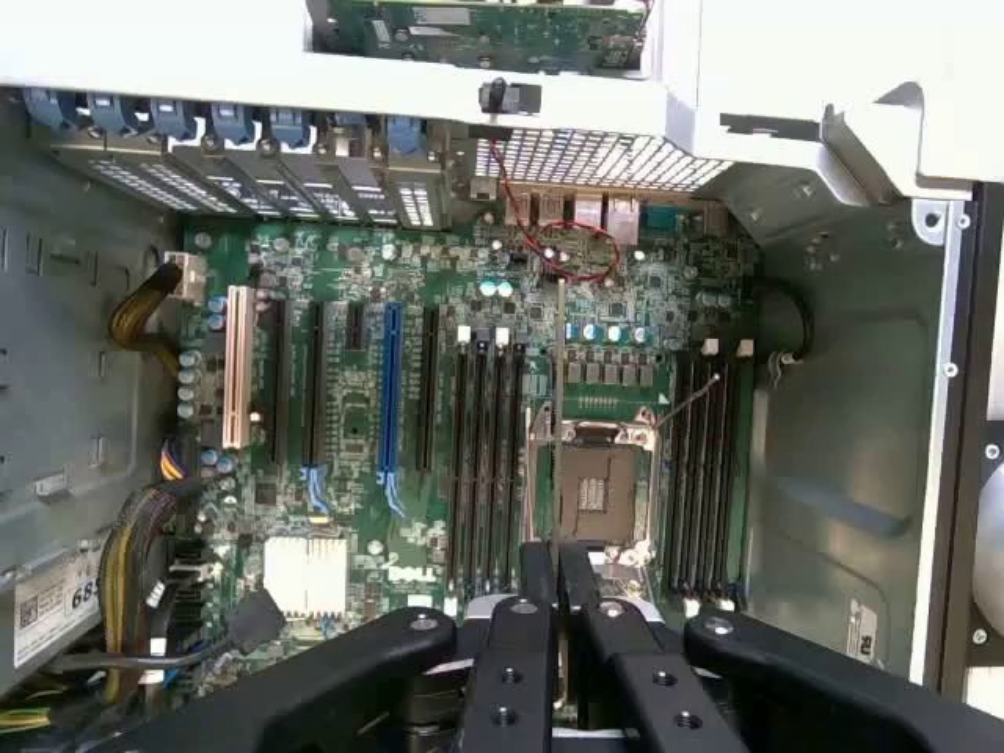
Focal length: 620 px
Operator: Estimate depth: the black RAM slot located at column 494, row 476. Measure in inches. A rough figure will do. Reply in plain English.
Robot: The image puts the black RAM slot located at column 494, row 476 at a depth of 14 inches.
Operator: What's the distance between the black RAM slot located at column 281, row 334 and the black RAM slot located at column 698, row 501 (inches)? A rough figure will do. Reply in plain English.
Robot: In the real scene, the black RAM slot located at column 281, row 334 and the black RAM slot located at column 698, row 501 are separated by 10 inches, point to point.
